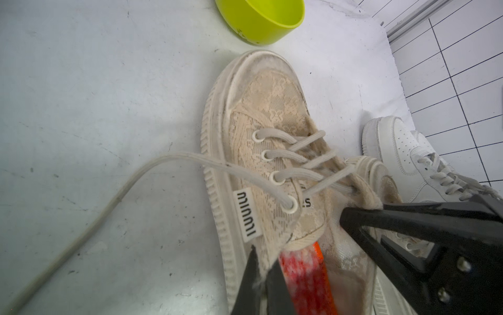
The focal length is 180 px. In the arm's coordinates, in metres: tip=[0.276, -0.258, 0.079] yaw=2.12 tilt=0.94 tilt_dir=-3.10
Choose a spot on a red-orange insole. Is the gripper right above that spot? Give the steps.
Red-orange insole: pixel (299, 278)
Spot straight below the gripper: (258, 257)
Offset right in the picture ~ 0.034 m
Offset up in the picture ~ -0.015 m
Picture right, in the arm's axes = (cos(yaw), sin(yaw)) = (cos(2.12), sin(2.12)) = (-0.522, 0.853)
Picture up, in the arm's axes = (-sin(yaw), cos(yaw)) = (-0.853, -0.522)
Move = offset right * picture right + offset up * picture up = 0.034 * (-0.522, 0.853) + (-0.015) * (-0.853, -0.522) = (-0.005, 0.037) m
Target = tip + move = (0.276, -0.258) + (-0.005, 0.037) = (0.271, -0.221) m
Distance to move = sqrt((-0.005)**2 + 0.037**2) = 0.037 m
Lined up (within 0.02 m)? 0.037 >= 0.02, so no
